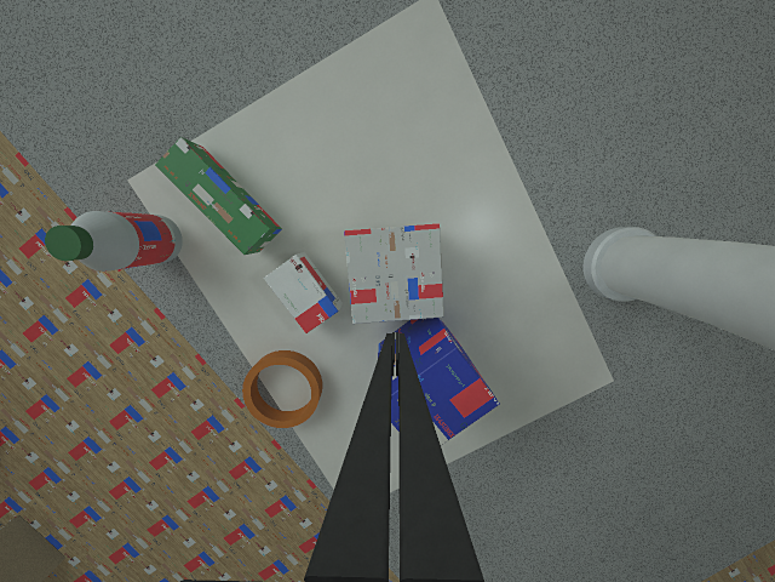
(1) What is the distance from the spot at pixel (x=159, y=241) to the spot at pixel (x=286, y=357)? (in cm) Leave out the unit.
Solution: 19
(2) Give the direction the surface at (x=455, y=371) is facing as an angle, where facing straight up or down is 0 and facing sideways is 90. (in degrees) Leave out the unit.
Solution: 0
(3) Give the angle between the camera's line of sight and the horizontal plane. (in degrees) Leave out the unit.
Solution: 80
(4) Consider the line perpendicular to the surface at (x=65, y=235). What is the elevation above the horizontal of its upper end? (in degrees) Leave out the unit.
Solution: 89
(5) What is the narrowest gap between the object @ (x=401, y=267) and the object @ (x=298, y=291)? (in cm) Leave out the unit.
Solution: 2
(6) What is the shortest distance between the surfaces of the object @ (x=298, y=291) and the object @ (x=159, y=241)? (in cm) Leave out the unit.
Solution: 12
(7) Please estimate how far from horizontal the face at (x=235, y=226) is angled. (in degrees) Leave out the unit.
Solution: 0
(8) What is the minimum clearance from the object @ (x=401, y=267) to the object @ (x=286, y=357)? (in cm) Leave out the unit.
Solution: 10
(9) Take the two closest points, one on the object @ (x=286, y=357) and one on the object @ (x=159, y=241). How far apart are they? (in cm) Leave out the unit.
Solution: 16
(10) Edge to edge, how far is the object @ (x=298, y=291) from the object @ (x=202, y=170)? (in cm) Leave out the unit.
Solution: 3
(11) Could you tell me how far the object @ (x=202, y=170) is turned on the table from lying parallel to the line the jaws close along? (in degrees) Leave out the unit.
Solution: 47
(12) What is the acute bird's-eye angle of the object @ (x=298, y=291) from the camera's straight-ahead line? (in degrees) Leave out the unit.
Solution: 30
